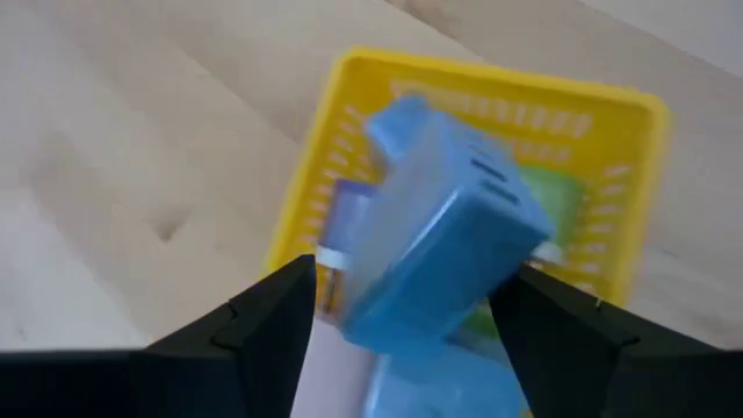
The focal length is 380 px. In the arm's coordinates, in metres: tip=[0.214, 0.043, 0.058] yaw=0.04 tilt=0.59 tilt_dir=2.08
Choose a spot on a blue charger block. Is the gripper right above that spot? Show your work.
Blue charger block: pixel (455, 224)
Going straight down, the gripper lands at: (406, 269)
Error right in the picture ≈ 0.016 m
Error up in the picture ≈ 0.009 m
Picture right, in the arm's axes = (cos(yaw), sin(yaw)) = (cos(0.04), sin(0.04)) = (0.999, 0.040)
Picture up, in the arm's axes = (-sin(yaw), cos(yaw)) = (-0.040, 0.999)
Move = error right × picture right + error up × picture up = 0.016 × (0.999, 0.040) + 0.009 × (-0.040, 0.999) = (0.016, 0.010) m
New position = tip + move = (0.214, 0.043) + (0.016, 0.010) = (0.230, 0.053) m
Length of the move = √(0.016² + 0.010²) = 0.019 m
Lined up (within 0.02 m)? 0.019 < 0.02, so yes
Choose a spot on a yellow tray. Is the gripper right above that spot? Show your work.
Yellow tray: pixel (578, 128)
Going straight down, the gripper lands at: (406, 269)
Error right in the picture ≈ 0.056 m
Error up in the picture ≈ 0.051 m
Picture right, in the arm's axes = (cos(yaw), sin(yaw)) = (cos(0.04), sin(0.04)) = (0.999, 0.040)
Picture up, in the arm's axes = (-sin(yaw), cos(yaw)) = (-0.040, 0.999)
Move = error right × picture right + error up × picture up = 0.056 × (0.999, 0.040) + 0.051 × (-0.040, 0.999) = (0.054, 0.053) m
New position = tip + move = (0.214, 0.043) + (0.054, 0.053) = (0.268, 0.096) m
Length of the move = √(0.054² + 0.053²) = 0.076 m
Lined up (within 0.02 m)? 0.076 ≥ 0.02, so no
